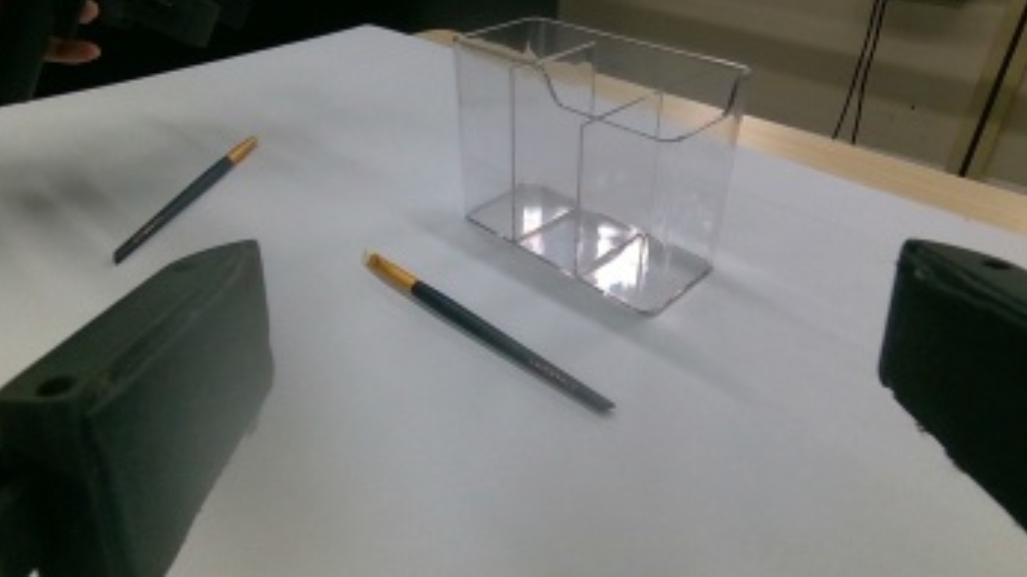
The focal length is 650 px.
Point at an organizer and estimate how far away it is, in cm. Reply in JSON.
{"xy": [617, 199], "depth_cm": 26.8}
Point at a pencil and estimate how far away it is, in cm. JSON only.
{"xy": [395, 273], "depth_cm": 30.5}
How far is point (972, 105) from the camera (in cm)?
126.1
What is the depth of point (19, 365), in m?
0.261
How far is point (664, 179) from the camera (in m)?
0.248
